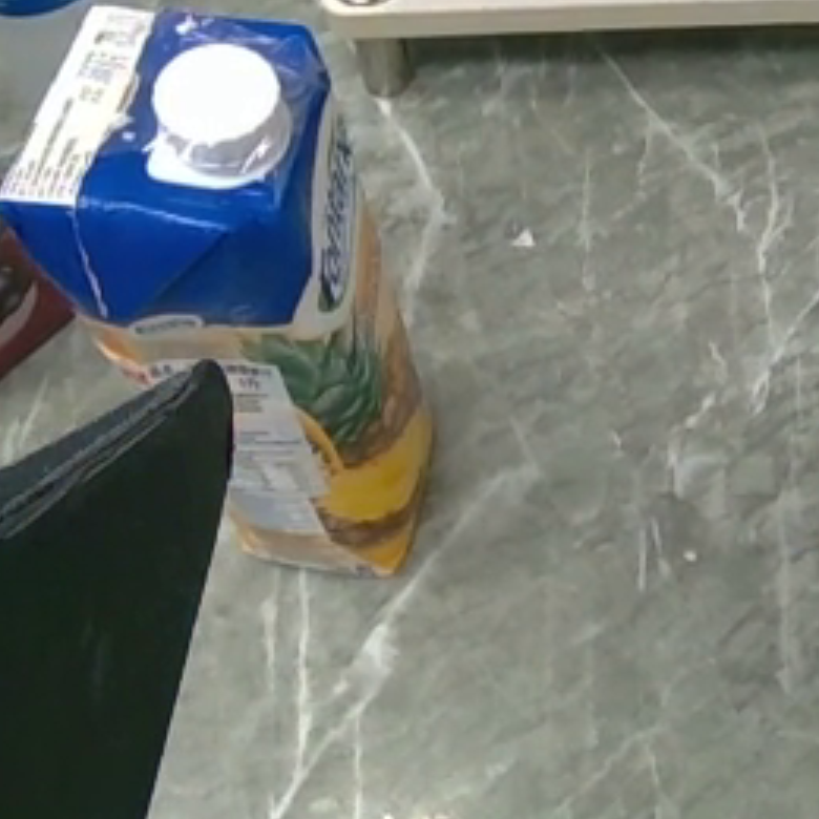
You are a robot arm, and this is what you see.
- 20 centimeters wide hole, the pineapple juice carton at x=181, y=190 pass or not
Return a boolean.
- True
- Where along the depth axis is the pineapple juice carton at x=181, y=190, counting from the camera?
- 28.4 centimeters.
